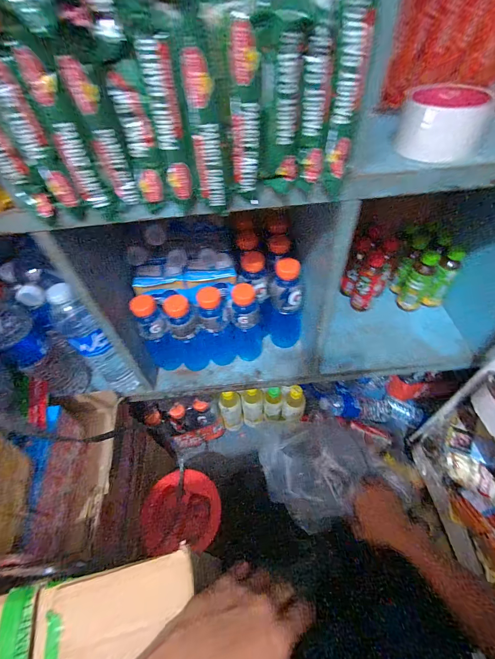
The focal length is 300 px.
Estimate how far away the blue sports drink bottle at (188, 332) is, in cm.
56.3
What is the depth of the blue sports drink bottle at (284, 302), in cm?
59.2
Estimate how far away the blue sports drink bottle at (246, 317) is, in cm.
57.1
